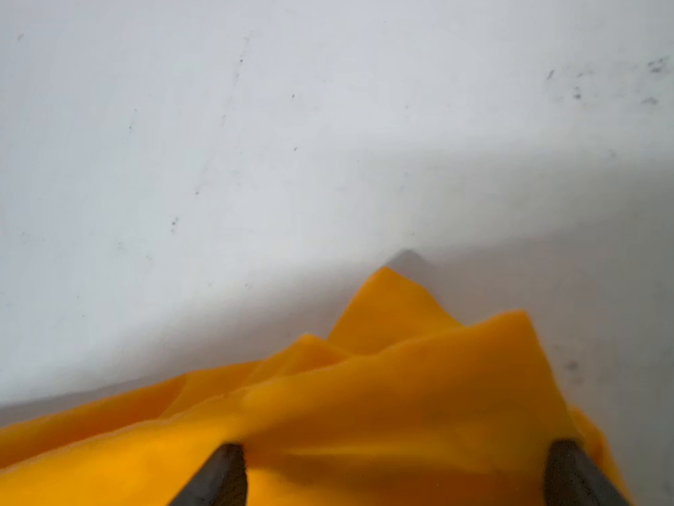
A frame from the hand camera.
What planar nudge makes the fingers point straight at the orange shorts at pixel (312, 473)? Left by 1.8 cm, down by 0.8 cm.
